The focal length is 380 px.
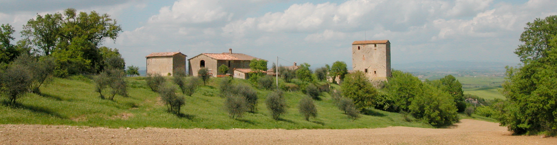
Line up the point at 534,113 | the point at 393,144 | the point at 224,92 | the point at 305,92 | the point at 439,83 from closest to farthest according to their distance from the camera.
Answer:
the point at 393,144 < the point at 534,113 < the point at 224,92 < the point at 305,92 < the point at 439,83

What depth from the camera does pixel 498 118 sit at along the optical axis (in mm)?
22969

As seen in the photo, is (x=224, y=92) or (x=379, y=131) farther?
(x=224, y=92)

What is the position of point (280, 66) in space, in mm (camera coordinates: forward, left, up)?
(64812, -275, 1074)

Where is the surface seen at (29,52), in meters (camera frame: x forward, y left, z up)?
(43.47, 28.77, 2.36)

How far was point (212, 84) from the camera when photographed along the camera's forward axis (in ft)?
156

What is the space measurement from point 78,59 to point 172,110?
2135cm

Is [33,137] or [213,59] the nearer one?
[33,137]

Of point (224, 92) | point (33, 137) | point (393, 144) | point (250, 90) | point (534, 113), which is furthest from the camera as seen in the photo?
point (224, 92)

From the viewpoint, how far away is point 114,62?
151 feet

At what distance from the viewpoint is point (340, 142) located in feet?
54.5

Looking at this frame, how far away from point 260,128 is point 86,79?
74.4 feet

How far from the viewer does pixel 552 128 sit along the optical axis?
19094 mm

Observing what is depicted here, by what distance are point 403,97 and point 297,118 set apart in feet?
77.3

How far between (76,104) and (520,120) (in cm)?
2591

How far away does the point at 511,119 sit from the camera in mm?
21391

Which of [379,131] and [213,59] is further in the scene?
[213,59]

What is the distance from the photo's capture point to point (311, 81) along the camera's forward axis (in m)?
60.1

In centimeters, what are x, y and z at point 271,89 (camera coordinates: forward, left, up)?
(4906, 89, -217)

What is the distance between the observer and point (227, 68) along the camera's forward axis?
55.2m

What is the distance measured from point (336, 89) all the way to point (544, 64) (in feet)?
130

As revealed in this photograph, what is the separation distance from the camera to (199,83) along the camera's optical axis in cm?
4131

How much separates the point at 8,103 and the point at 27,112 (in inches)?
75.6
